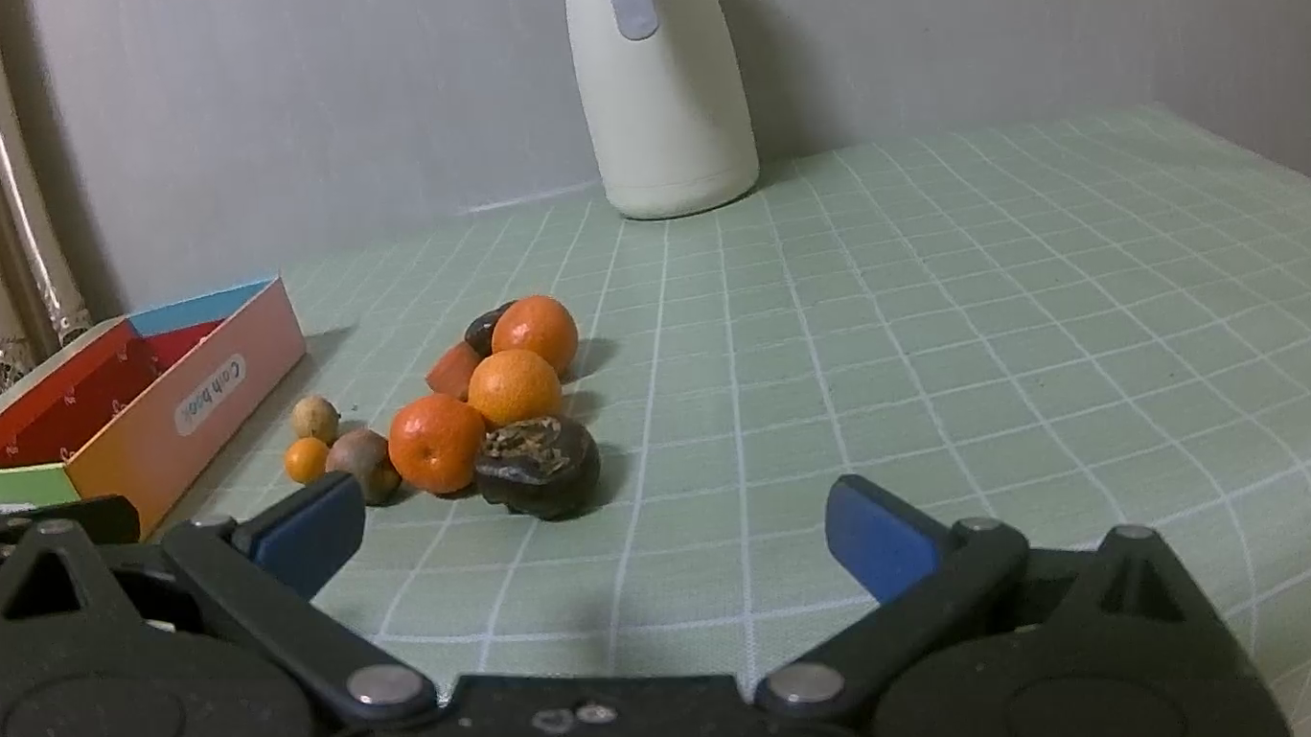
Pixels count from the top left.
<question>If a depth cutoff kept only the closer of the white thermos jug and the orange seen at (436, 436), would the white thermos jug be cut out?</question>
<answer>yes</answer>
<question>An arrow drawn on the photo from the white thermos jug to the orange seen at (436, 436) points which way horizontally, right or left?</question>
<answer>left</answer>
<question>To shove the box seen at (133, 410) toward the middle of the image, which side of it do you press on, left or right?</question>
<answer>left</answer>
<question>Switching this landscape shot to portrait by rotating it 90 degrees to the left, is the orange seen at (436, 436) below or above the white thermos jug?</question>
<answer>below</answer>
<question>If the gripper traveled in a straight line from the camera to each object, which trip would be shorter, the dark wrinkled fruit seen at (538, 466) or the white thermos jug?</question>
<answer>the dark wrinkled fruit</answer>
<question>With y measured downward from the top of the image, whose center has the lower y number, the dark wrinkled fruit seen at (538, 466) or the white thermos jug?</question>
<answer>the white thermos jug</answer>
